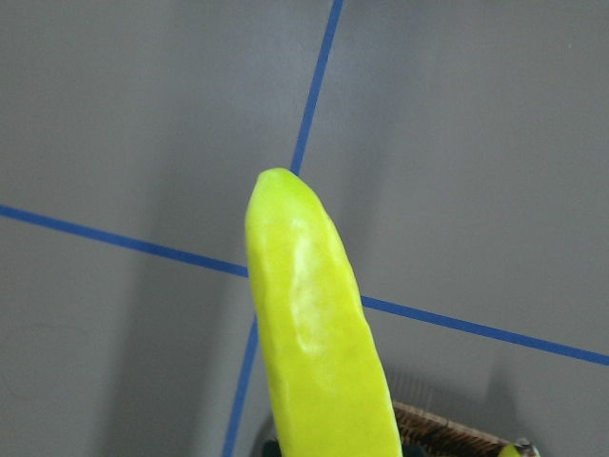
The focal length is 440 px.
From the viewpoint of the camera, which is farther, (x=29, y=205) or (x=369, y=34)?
(x=369, y=34)

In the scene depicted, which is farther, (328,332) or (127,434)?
(127,434)

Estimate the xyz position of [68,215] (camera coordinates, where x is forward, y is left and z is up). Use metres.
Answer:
(0.429, 0.231, 0.011)

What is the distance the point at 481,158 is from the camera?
46.2 centimetres

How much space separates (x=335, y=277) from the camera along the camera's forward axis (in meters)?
0.14

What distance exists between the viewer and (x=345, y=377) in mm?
130

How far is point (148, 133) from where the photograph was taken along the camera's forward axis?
44.2cm

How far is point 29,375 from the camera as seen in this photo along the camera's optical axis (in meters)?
0.41

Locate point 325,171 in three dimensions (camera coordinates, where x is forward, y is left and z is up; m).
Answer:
(0.450, -0.022, 0.057)

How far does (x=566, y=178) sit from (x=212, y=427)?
1.454ft

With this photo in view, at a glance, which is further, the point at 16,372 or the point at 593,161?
the point at 593,161

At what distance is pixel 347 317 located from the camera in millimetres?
136

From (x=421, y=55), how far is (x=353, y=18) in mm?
82

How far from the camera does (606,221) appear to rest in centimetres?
46.6

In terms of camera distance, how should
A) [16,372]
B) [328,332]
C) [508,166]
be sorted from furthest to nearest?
1. [508,166]
2. [16,372]
3. [328,332]

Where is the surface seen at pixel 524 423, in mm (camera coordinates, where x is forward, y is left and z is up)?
(442, -222, -198)

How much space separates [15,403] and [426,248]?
0.42 meters

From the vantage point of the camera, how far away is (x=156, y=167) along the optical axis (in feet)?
1.44

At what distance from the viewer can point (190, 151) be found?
44.3cm

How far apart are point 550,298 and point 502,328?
0.06 m

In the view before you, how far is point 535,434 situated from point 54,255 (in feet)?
1.67

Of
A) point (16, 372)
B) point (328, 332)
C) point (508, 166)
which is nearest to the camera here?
point (328, 332)

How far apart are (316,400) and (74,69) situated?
0.45 m
